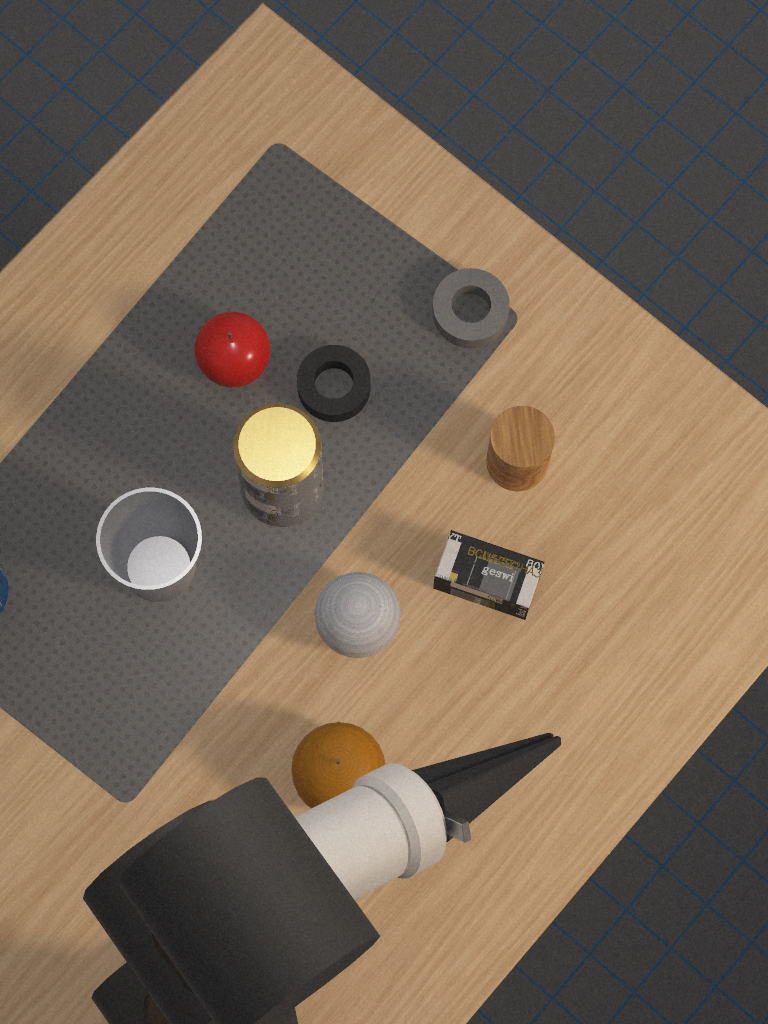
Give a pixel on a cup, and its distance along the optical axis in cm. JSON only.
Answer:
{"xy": [150, 543], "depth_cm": 189.1}

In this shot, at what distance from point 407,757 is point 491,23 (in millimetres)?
1121

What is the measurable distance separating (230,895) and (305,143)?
889 mm

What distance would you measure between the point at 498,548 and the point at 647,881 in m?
0.705

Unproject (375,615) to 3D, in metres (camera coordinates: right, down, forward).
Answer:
(-0.006, 0.079, 1.817)

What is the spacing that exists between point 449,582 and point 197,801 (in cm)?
25.7

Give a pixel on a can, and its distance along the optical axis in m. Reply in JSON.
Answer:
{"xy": [279, 464], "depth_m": 1.786}

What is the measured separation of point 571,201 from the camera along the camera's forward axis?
8.638 ft

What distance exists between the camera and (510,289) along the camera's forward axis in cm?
195.5

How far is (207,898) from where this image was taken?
1.260 metres

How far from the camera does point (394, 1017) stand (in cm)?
180.0

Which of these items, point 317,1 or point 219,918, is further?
point 317,1

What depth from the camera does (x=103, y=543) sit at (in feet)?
5.940

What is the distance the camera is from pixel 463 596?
187.7 centimetres

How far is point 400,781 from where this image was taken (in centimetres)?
148.4

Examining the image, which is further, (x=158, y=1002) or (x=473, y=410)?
(x=473, y=410)

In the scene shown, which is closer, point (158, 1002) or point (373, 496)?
point (158, 1002)

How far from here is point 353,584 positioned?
182.5 cm

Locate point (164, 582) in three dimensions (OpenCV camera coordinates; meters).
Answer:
(-0.173, 0.056, 1.883)
